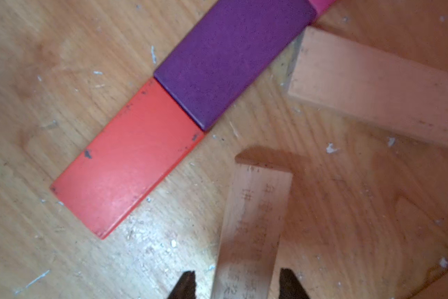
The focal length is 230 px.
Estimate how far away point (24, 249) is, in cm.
11.4
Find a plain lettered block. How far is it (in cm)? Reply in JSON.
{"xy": [396, 94], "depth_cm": 9.2}
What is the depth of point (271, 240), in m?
0.095
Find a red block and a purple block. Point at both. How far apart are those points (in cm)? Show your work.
Red block: pixel (151, 134), depth ~ 9.1 cm
Purple block: pixel (262, 13), depth ~ 8.6 cm
Gap in the image plane ~ 5.9 cm
Depth gap = 9.1 - 8.6 = 0.5 cm
Distance = sqrt(gap in the image plane**2 + depth gap**2) = sqrt(5.9**2 + 0.5**2) = 5.9 cm
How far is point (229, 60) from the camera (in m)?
0.088
